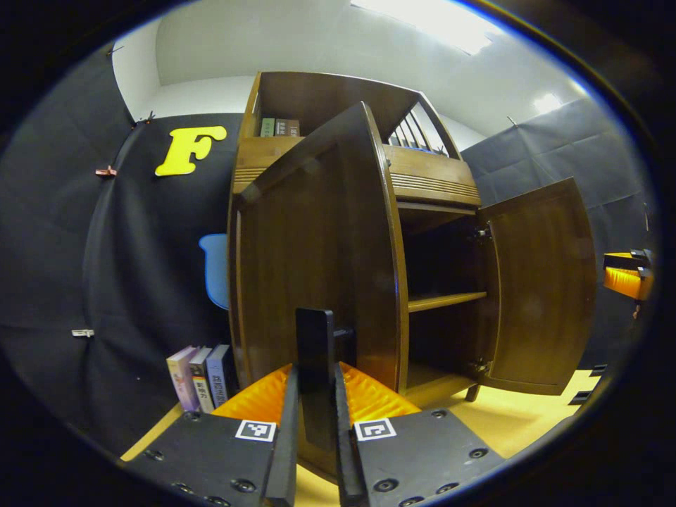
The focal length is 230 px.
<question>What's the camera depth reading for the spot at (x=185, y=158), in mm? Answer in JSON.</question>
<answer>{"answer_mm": 718}</answer>
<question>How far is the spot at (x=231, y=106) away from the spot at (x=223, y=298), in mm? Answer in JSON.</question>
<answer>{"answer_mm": 1493}</answer>
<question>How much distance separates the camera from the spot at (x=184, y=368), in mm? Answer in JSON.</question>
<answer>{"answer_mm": 360}</answer>
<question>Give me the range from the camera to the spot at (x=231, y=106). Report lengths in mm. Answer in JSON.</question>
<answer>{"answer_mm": 1147}</answer>
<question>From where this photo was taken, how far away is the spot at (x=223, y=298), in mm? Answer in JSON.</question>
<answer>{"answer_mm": 694}</answer>
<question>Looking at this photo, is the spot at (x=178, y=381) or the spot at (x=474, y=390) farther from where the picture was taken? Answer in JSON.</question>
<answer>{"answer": "spot at (x=474, y=390)"}</answer>
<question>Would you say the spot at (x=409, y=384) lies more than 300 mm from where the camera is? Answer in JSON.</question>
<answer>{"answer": true}</answer>
